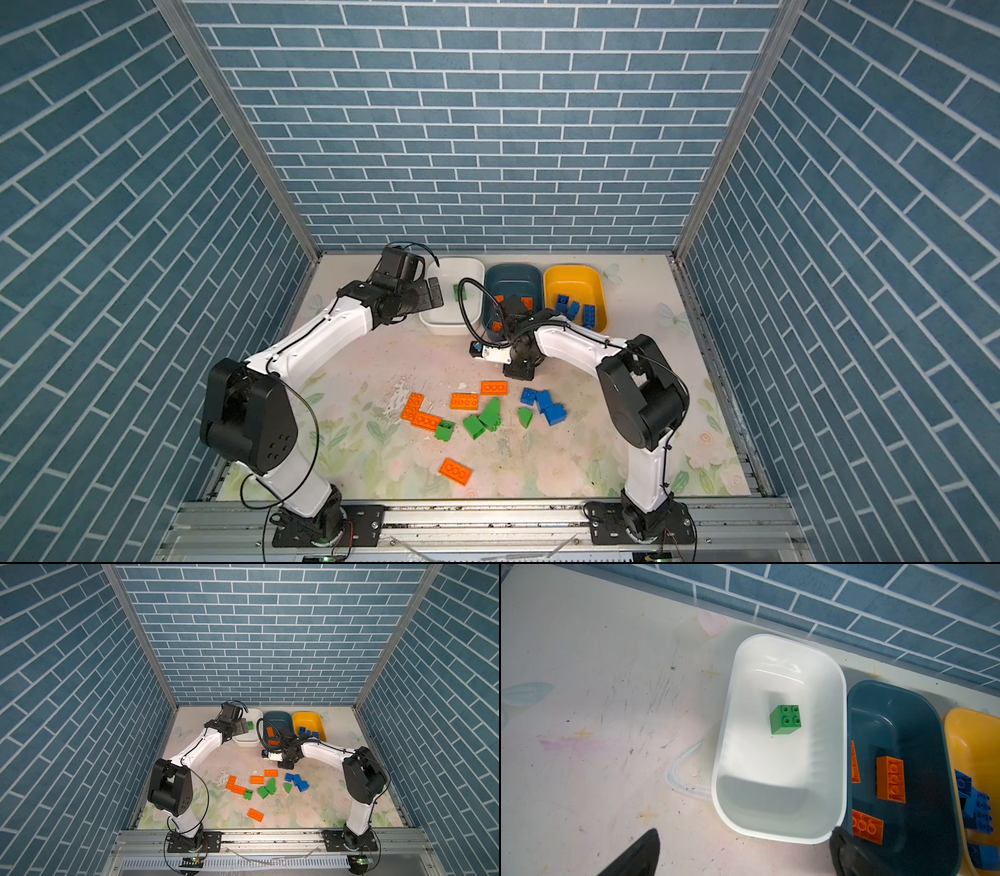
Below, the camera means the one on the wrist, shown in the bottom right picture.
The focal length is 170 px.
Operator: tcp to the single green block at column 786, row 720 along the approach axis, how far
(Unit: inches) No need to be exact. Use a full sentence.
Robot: Moving straight along its axis, the tool tip reaches the level of the single green block at column 786, row 720 after 7 inches.
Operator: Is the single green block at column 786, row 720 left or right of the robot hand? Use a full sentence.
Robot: Horizontally, the single green block at column 786, row 720 is offset from the gripper to the right.
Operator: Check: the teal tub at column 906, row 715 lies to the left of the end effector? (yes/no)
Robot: No
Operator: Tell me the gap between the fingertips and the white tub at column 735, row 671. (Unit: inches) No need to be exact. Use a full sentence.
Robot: Measured from the fingertips, the white tub at column 735, row 671 is 7 inches away.
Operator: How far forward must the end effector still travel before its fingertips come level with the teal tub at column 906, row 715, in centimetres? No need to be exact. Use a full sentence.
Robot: Measured along the approach axis, the fingertips are short of the teal tub at column 906, row 715 by 22 centimetres.
